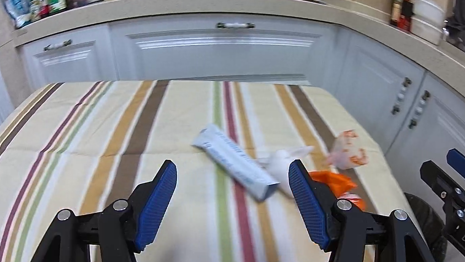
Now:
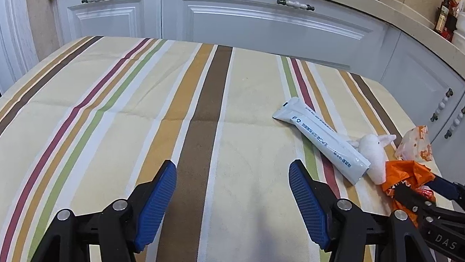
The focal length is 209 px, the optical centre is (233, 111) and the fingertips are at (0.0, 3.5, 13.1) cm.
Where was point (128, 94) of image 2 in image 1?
[79, 136]
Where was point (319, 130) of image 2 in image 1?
[225, 152]
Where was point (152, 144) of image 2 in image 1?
[92, 178]
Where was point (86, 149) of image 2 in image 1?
[49, 186]
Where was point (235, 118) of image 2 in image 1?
[158, 148]
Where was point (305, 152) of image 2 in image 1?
[216, 174]
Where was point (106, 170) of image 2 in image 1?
[61, 200]
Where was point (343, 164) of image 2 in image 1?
[246, 182]
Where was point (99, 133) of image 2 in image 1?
[57, 171]
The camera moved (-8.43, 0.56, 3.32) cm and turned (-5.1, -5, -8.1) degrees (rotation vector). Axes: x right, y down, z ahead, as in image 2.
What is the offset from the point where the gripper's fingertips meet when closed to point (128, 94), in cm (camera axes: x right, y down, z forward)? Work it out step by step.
Match in image 1: (79, 136)
Lens distortion: too large to triangulate
Estimated depth ≈ 25.1 cm
Right of the camera ≈ -13.9 cm
Down from the camera ≈ -2.3 cm
From the fingertips = (right, down, depth) - fingertips = (-13.9, -2.3, 25.1) - (0.0, 3.5, 13.1) = (-13.9, -5.8, 12.0) cm
Between the fingers? no
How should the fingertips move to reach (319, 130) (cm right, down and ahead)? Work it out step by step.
Match in image 1: (225, 152)
Lens distortion: too large to triangulate
Estimated depth ≈ 20.6 cm
Right of the camera ≈ 9.1 cm
Down from the camera ≈ 2.0 cm
From the fingertips = (right, down, depth) - fingertips = (9.1, 2.0, 20.6) - (0.0, 3.5, 13.1) = (9.1, -1.5, 7.5) cm
Between the fingers? no
